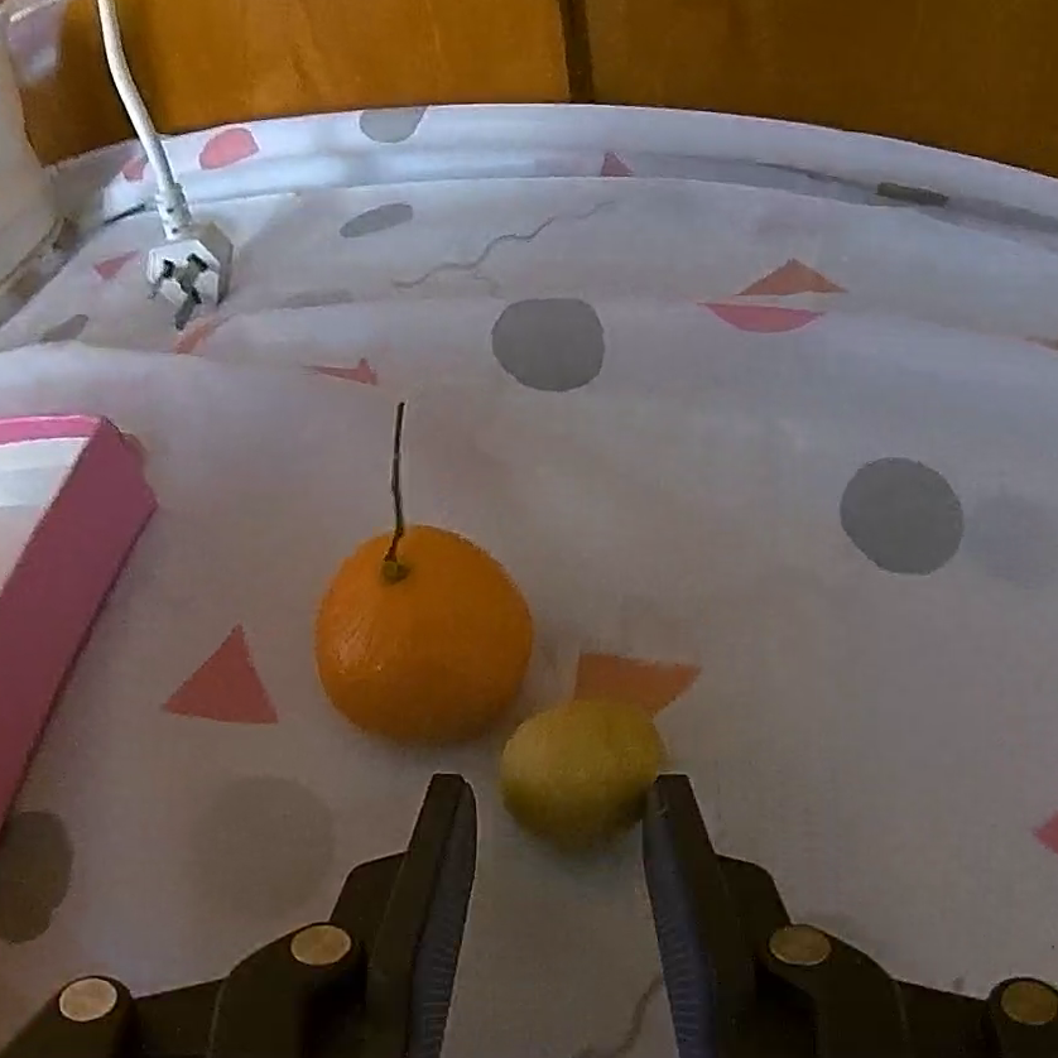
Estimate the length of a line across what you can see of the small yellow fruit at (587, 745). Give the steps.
True size ≈ 2.7 cm
Opposite edges: (545, 842), (611, 694)
Size in pixels = √((611 - 545)² + (842 - 694)²) = 162 px
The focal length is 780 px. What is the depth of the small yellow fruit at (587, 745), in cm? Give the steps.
Distance = focal length · true size / size in pixels = 780 · 2.7 / 162 = 13.0 cm
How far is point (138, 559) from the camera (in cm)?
17.6
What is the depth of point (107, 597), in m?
0.169
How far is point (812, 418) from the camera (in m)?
0.182
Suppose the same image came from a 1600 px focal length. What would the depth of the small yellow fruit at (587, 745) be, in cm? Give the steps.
Distance = focal length · true size / size in pixels = 1600 · 2.7 / 162 = 26.7 cm
